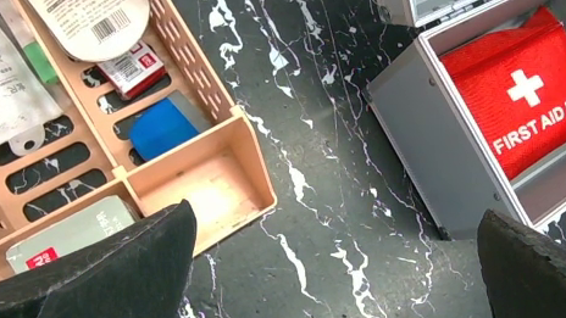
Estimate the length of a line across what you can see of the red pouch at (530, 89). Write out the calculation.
Actual size ≈ 12.2 cm
Endpoints: (497, 32), (562, 144)
Size in pixels = √((562 - 497)² + (144 - 32)²) = 129 px
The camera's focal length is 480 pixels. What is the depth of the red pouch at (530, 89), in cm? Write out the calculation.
Depth = focal length × actual size / size in pixels = 480 × 12.2 / 129 = 45.4 cm
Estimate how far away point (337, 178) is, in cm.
41.6
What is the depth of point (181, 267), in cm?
13.9
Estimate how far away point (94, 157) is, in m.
0.355
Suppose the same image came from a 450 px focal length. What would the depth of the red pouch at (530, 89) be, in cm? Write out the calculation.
Depth = focal length × actual size / size in pixels = 450 × 12.2 / 129 = 42.6 cm
